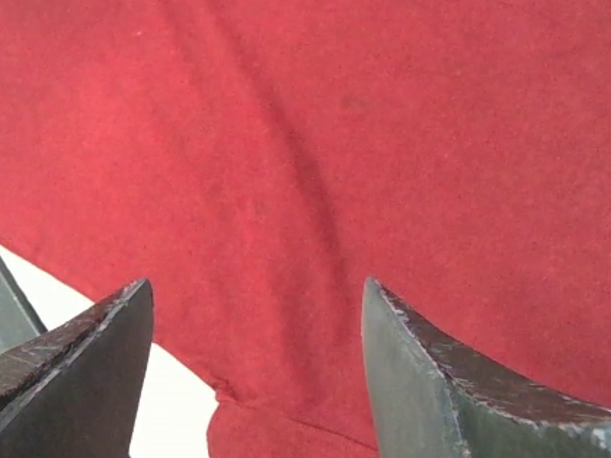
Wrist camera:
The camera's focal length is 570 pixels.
- what is the distance from camera to the spot at pixel [253, 346] minus the distance to the spot at pixel [29, 413]
- about 23.9 cm
- Quick sanity check: the spot at pixel [303, 66] more than 67 cm out from the camera? Answer yes or no.
- no
- Depth check: which is nearer the camera, the spot at pixel [252, 397] or the spot at pixel [517, 192]?
- the spot at pixel [517, 192]
- The spot at pixel [517, 192] from the spot at pixel [252, 397], distance?
- about 17.3 cm
